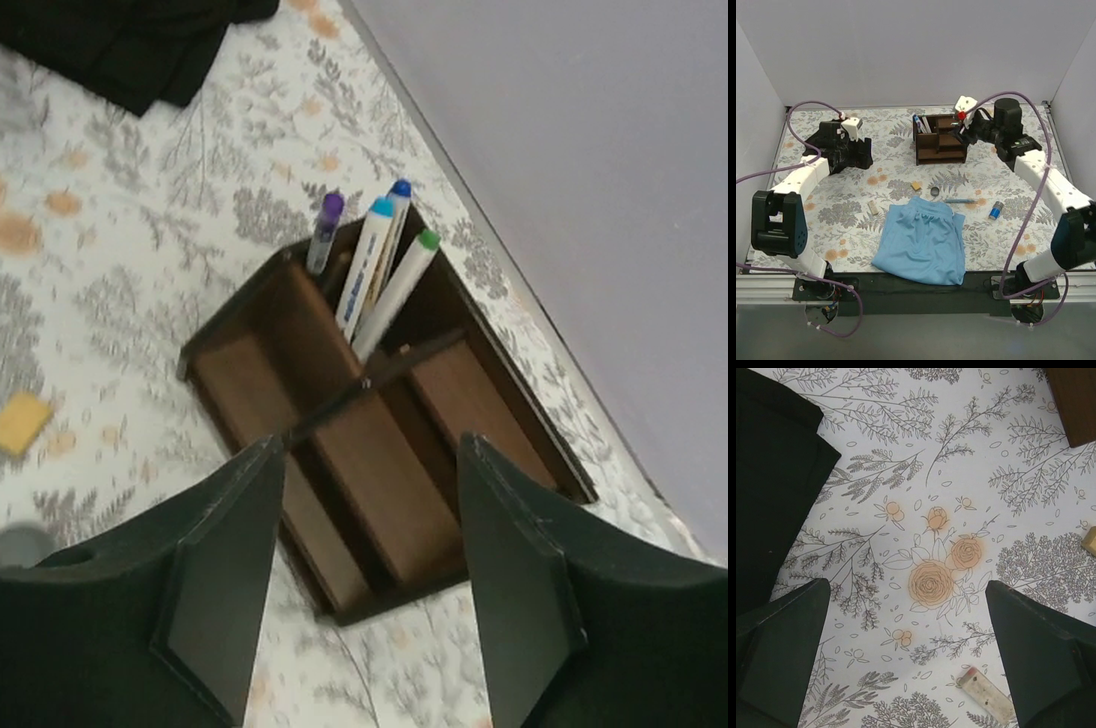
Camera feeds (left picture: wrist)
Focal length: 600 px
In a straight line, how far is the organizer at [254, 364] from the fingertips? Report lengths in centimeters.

22.7 centimeters

